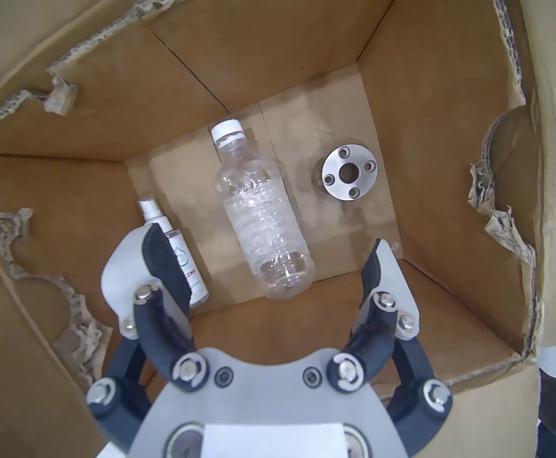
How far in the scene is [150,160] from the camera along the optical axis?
252mm

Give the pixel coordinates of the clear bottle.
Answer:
(260, 216)

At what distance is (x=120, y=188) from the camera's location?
24.0cm

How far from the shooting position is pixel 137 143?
217 millimetres

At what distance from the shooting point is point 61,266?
157 millimetres

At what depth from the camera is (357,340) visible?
0.069 metres

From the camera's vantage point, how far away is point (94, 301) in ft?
0.574

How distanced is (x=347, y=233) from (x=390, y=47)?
182 mm

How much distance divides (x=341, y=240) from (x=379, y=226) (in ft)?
0.160

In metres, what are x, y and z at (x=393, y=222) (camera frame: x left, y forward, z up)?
(-0.147, 0.246, 0.009)

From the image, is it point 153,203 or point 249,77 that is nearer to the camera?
point 249,77

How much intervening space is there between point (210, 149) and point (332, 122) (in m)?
0.143

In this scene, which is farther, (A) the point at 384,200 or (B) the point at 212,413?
(A) the point at 384,200

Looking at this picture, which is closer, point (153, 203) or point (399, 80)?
point (399, 80)

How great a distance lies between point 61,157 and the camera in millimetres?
180

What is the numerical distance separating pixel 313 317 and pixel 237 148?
0.189 m

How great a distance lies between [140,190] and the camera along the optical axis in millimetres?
261

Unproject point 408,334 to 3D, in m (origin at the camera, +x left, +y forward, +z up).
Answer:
(-0.052, 0.076, -0.039)
